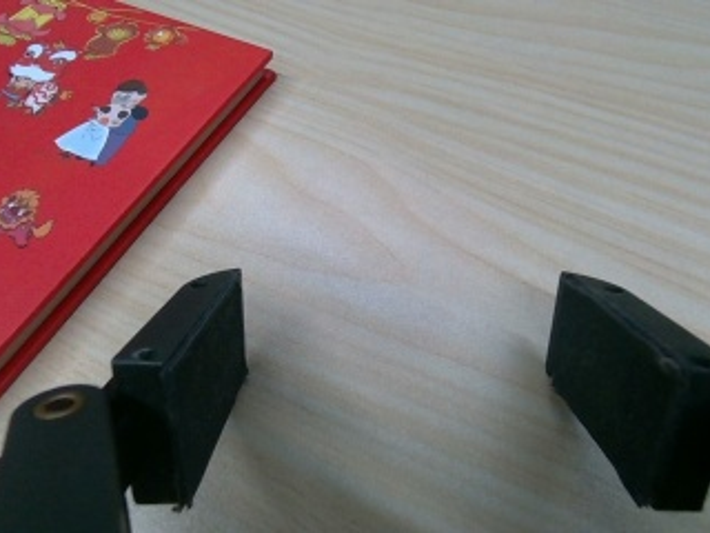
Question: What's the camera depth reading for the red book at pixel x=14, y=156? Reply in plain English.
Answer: The red book at pixel x=14, y=156 sits about 0.121 metres away.

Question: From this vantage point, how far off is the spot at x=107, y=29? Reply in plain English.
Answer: The spot at x=107, y=29 sits about 0.148 metres away.

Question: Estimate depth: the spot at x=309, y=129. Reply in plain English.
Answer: I'd say 0.142 metres.

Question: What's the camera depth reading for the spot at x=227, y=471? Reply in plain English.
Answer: Approximately 0.094 metres.

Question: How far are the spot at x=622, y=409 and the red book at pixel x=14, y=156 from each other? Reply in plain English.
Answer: That's roughly 0.145 metres.

